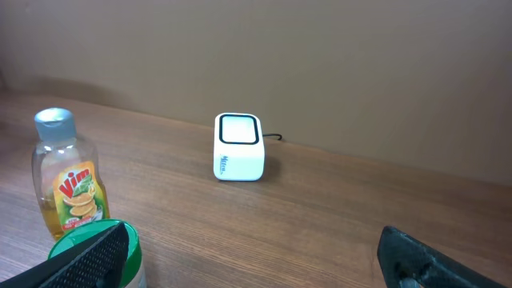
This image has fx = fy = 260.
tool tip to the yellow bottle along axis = 0.152 m
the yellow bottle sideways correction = 0.193 m to the left
